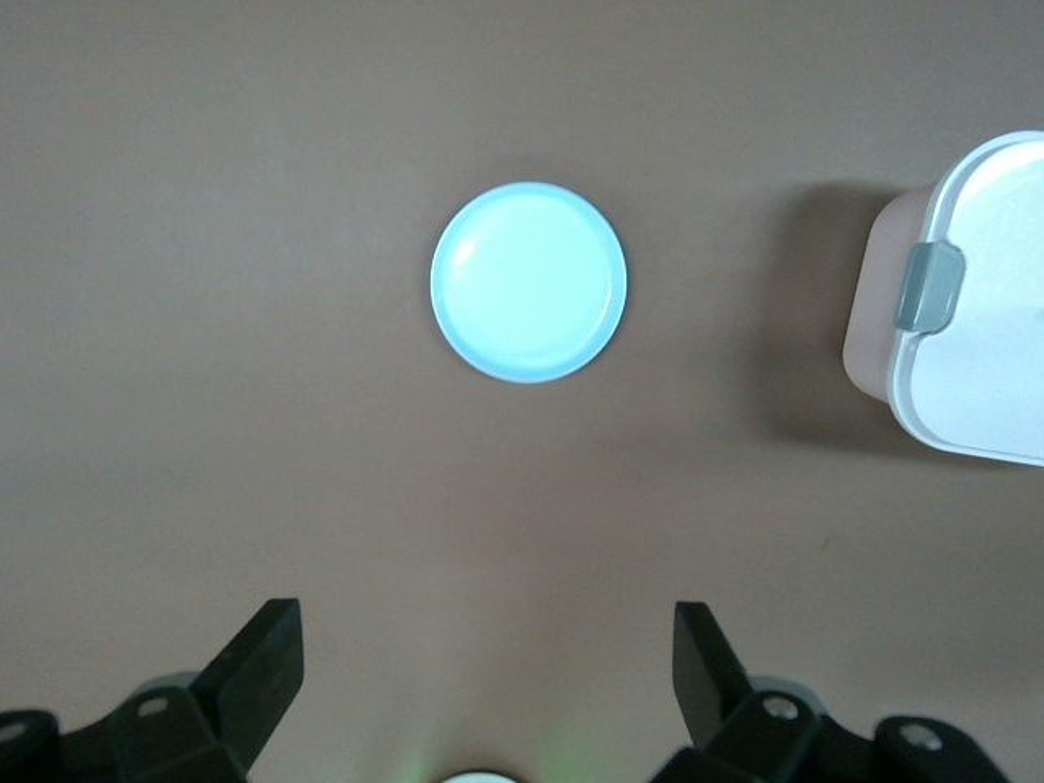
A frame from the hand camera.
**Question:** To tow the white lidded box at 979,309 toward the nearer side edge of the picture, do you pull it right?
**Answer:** Yes.

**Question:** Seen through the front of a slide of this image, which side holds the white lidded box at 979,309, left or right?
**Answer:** Right.

